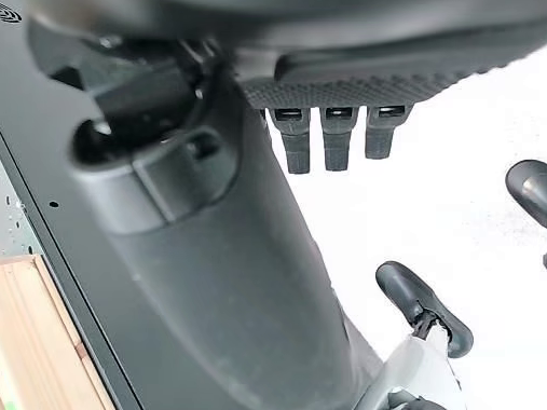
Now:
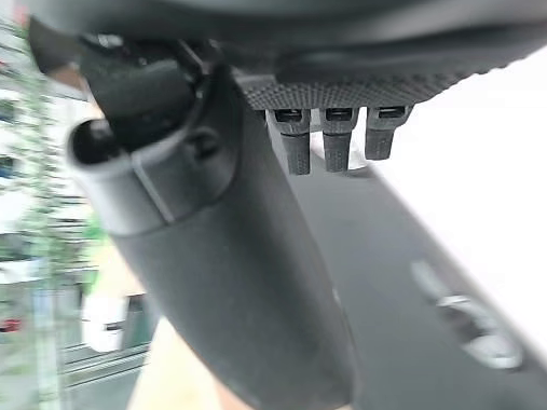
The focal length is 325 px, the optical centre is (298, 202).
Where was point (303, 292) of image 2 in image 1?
on the gripper
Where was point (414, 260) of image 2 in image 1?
hidden
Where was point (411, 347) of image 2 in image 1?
hidden
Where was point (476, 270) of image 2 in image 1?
hidden
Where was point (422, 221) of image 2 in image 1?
hidden
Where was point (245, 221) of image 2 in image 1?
on the gripper
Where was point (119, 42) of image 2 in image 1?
on the gripper
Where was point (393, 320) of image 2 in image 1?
hidden
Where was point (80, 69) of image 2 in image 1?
on the gripper
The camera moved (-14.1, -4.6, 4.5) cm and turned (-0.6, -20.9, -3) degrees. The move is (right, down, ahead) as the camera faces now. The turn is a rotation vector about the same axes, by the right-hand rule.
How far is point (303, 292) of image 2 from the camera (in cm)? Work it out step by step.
In image 1: it moves with the camera, so can't triangulate
Estimated depth ≈ 7.6 cm
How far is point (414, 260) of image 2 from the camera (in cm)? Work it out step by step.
In image 1: hidden, so can't triangulate
Estimated depth ≈ 57.3 cm
